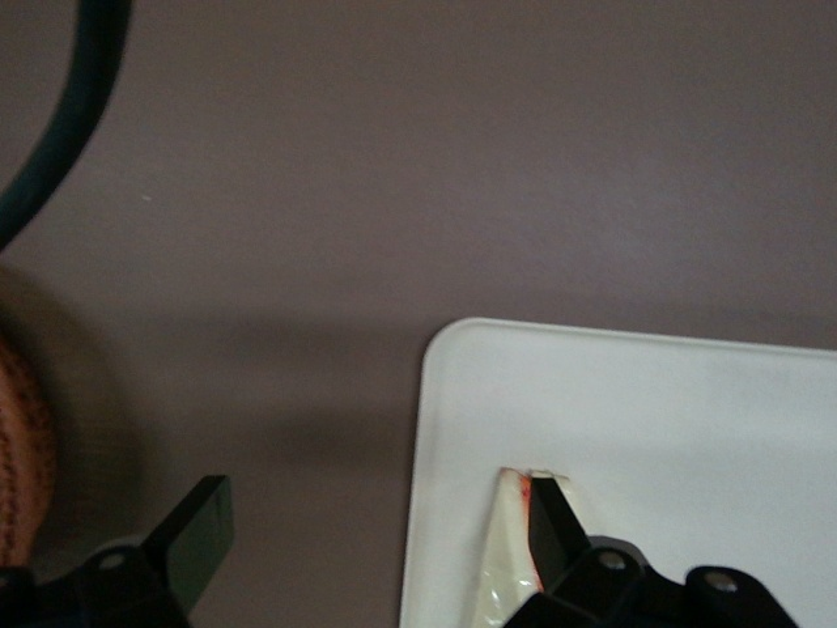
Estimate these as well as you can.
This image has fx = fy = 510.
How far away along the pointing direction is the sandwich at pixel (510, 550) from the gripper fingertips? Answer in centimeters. 15.2 cm
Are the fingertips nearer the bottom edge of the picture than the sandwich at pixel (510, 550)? no
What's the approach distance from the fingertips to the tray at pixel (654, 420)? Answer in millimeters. 159 mm
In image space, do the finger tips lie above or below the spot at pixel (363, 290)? below
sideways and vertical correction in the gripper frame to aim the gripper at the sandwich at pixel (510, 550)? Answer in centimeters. 7.2 cm right / 12.7 cm down
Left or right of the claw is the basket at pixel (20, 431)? left
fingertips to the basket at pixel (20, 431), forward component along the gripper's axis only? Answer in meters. 0.126 m
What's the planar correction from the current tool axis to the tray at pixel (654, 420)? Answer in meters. 0.164 m right / 0.039 m down
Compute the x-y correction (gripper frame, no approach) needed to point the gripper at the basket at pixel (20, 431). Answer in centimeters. 22.0 cm left / 3.3 cm down
